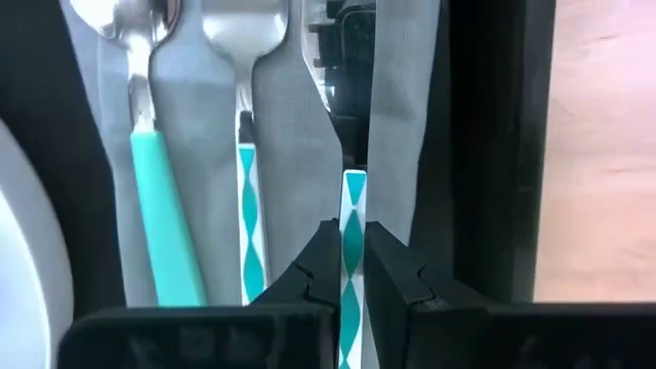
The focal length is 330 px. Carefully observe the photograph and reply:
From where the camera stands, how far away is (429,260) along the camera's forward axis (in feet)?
0.427

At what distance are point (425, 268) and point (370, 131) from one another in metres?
0.055

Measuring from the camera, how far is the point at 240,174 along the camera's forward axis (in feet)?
0.415

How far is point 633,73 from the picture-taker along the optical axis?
10.5cm

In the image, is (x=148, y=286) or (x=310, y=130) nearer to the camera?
(x=310, y=130)

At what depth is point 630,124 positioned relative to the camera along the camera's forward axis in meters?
0.110

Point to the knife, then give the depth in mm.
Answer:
(351,220), 118 mm

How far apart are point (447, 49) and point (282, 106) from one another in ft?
0.191

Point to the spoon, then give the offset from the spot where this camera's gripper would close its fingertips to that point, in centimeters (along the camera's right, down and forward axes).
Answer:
[149,154], offset (-7.7, -2.9, 1.6)

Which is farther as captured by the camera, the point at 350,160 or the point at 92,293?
the point at 92,293

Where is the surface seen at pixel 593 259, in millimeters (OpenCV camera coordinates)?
(101, 29, 124)

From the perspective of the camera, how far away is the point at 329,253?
81mm

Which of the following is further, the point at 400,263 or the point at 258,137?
the point at 258,137

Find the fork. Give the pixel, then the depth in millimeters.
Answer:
[241,154], 124 millimeters

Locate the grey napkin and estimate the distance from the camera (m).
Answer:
(287, 144), 0.123 m

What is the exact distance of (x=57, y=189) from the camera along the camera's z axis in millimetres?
150

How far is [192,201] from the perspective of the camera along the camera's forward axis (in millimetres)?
135

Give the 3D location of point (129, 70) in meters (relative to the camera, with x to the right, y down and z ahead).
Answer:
(-0.072, -0.041, 0.122)

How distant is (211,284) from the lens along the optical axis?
14.6cm

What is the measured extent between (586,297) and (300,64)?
141 millimetres

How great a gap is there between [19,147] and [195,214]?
3.41 inches
